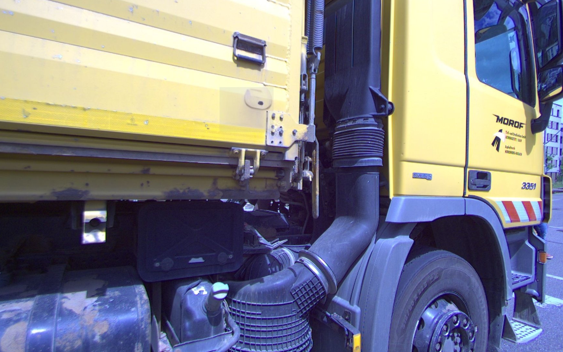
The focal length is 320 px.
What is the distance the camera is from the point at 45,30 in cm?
107

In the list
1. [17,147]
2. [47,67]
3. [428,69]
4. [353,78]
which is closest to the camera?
[17,147]

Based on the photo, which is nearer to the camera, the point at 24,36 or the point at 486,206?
the point at 24,36

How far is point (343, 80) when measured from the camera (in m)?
1.77

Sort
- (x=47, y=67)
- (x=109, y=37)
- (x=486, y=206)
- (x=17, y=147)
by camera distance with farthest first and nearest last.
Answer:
(x=486, y=206) → (x=109, y=37) → (x=47, y=67) → (x=17, y=147)

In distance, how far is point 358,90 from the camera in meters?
1.68

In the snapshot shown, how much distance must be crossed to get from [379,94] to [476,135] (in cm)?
70

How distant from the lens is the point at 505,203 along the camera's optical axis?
2314mm

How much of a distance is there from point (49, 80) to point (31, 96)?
0.08 meters

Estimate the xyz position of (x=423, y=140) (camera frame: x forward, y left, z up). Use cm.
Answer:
(156, -69, 17)

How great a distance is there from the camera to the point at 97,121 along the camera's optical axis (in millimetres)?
1202

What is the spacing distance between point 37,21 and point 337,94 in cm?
147

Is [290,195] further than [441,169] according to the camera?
Yes

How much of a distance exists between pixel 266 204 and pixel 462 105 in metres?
2.03

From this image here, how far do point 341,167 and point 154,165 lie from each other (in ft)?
3.34

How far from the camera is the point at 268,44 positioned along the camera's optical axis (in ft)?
3.88

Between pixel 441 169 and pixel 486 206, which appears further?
pixel 486 206

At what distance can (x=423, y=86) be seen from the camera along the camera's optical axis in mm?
1629

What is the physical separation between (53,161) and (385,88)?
1.47 m

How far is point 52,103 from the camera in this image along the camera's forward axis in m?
1.10

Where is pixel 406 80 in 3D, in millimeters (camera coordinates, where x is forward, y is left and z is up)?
(1491, -586, 428)

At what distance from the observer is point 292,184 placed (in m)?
2.70

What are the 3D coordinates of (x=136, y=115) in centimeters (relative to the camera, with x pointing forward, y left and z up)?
(128, 59, 24)
